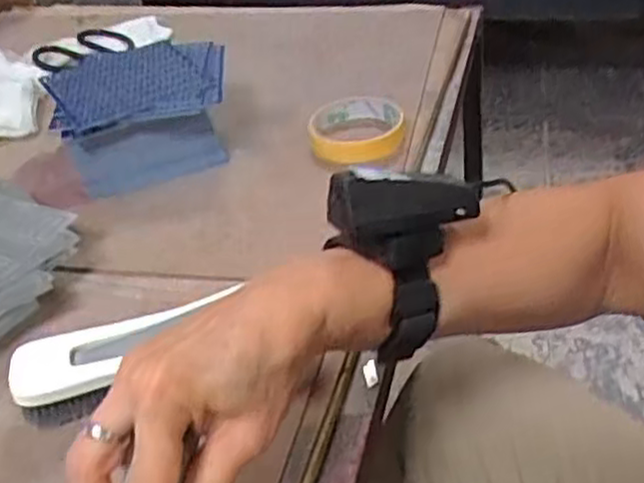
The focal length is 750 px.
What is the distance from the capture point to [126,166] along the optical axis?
0.661 metres

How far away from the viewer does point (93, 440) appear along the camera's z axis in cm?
31.4

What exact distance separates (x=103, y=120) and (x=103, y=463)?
38.3cm

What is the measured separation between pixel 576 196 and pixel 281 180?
0.307 metres

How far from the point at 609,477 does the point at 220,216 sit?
0.349 meters

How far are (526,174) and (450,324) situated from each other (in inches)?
58.68

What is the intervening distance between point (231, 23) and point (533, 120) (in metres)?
1.367

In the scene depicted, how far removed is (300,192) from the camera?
642 millimetres

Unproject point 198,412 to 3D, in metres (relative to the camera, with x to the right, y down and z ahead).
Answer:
(-0.051, 0.070, 0.308)

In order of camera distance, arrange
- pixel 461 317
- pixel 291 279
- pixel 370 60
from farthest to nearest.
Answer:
pixel 370 60
pixel 461 317
pixel 291 279

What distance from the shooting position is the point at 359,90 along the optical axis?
875 mm

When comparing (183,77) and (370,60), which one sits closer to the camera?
(183,77)

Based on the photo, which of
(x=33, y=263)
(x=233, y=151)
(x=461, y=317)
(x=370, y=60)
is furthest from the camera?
(x=370, y=60)

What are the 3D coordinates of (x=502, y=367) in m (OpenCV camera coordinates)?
(0.124, 0.087, 0.507)

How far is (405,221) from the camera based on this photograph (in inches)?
13.75

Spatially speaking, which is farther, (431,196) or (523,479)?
(523,479)

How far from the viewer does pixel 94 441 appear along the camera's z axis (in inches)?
12.35

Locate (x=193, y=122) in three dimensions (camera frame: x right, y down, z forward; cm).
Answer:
(-11.2, -10.4, 65.2)

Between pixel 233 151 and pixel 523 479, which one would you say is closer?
pixel 523 479

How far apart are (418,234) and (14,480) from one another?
0.889 feet

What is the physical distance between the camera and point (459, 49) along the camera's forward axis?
84.0 cm

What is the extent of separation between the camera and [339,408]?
1.467ft

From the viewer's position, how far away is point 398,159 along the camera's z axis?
2.195ft
